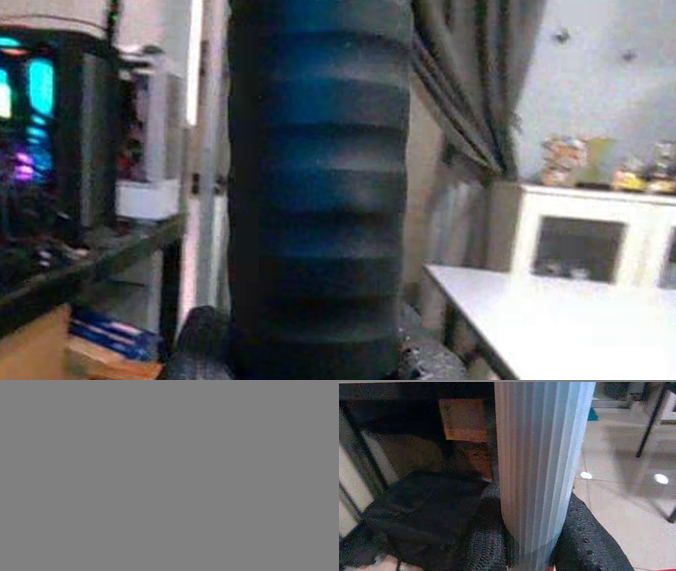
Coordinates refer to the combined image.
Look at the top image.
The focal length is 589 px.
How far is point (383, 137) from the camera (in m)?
0.067
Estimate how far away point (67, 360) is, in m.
1.217
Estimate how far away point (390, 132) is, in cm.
6.8
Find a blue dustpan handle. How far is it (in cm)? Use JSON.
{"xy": [311, 152], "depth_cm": 6.5}
